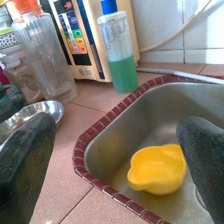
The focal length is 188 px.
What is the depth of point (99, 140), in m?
0.36
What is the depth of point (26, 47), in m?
0.42
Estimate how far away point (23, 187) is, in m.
0.06
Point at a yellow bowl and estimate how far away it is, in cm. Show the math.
Position in the image: (157, 169)
Edge pixels: (153, 146), (159, 195)
Size in the image = sqrt((159 - 153)^2 + (195 - 146)^2) = 49 px
Real size: about 10.3 cm
Distance from the camera = focal length * real size / size in the image = 188 * 10.3 / 49 = 39.5 cm
